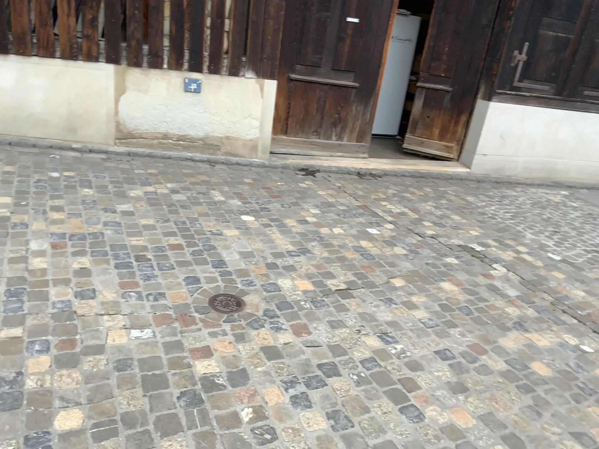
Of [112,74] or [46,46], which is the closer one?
[46,46]

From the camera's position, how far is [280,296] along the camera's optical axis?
8.74ft

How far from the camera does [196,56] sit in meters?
4.46

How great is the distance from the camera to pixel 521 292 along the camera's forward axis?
10.2ft

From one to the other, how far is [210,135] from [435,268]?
2574mm

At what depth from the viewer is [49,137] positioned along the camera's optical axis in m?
4.34

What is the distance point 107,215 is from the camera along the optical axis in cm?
326

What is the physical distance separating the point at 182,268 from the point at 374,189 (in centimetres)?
255

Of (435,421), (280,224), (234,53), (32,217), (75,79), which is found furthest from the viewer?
(234,53)

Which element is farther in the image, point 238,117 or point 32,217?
point 238,117

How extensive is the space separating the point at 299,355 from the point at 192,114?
10.1 feet

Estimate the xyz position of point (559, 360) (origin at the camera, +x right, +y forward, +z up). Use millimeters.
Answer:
(1308, 2455, -670)

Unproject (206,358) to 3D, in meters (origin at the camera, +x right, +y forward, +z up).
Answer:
(-0.38, 2.11, -0.57)

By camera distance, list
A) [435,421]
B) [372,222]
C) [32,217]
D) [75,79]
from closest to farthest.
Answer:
[435,421], [32,217], [372,222], [75,79]

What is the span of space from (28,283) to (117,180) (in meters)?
1.59

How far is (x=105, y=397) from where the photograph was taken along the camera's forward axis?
1827 millimetres

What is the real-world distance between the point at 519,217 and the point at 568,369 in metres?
2.56

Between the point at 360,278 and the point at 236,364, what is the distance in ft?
3.74

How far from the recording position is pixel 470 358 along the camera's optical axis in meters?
2.37

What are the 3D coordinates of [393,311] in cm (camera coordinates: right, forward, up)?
(53, 269, -47)

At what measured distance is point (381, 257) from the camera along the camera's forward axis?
333 centimetres

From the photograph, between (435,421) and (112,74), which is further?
(112,74)

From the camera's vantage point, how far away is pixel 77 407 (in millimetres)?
1767
